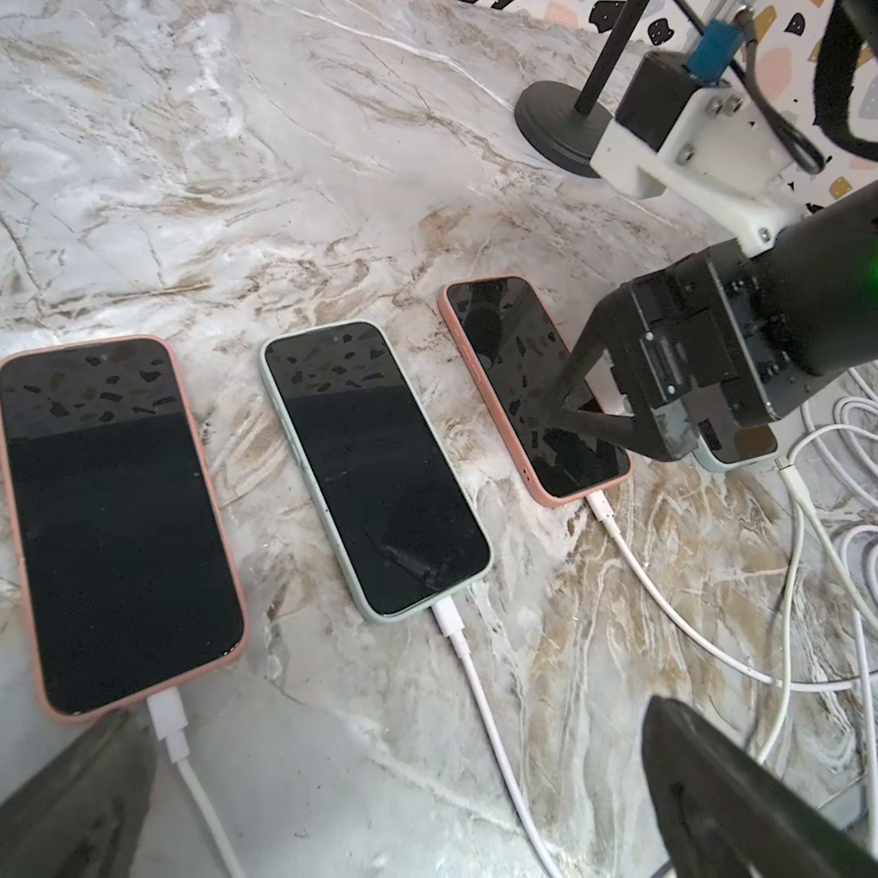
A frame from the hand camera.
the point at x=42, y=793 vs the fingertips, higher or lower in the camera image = Lower
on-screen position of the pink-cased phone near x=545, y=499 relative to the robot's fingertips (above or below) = Above
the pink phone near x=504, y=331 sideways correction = Right: 0.068 m
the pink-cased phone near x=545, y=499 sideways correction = Right: 0.081 m
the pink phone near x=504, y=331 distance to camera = 0.320 m
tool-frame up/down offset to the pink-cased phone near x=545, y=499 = Down: 0.066 m
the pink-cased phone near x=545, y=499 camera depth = 0.281 m
